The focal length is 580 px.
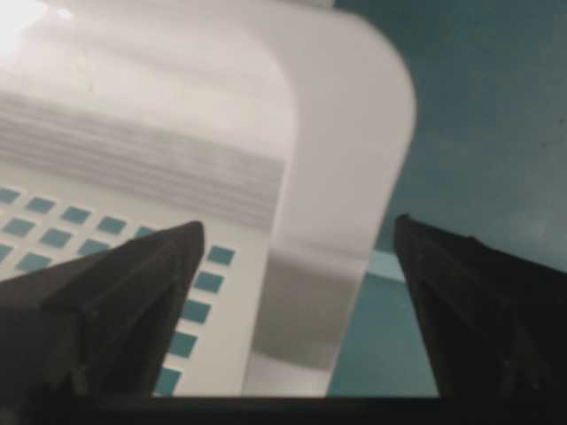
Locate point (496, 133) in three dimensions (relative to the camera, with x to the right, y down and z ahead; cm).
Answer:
(7.8, -3.1, 20.6)

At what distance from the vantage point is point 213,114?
22.2 centimetres

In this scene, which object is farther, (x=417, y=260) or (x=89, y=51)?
(x=89, y=51)

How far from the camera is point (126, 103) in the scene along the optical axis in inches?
8.94

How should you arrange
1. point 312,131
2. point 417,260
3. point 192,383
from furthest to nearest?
point 192,383
point 417,260
point 312,131

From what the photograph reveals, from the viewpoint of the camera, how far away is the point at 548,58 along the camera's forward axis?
19.0 centimetres

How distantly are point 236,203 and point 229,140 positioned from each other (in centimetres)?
2.8

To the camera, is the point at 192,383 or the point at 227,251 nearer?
the point at 192,383

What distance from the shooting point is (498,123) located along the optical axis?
0.670 feet

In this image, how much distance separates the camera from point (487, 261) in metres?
0.11

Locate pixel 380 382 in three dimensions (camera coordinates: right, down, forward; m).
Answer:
(0.050, 0.080, 0.287)

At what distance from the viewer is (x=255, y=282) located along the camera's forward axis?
219 millimetres

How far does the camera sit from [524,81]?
0.20 metres

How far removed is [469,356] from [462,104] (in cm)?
10.8

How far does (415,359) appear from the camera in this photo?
0.27 meters

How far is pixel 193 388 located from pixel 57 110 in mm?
127

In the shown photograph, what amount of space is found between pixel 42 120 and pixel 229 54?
0.289ft

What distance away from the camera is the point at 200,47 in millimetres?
209

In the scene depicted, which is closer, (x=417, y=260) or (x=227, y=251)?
(x=417, y=260)

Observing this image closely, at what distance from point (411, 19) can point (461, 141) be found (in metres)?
0.05

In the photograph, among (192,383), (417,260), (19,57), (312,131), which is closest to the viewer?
(312,131)

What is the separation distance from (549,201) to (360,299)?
9.0 cm

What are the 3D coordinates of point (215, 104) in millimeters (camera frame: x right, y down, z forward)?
(-25, -44, 220)
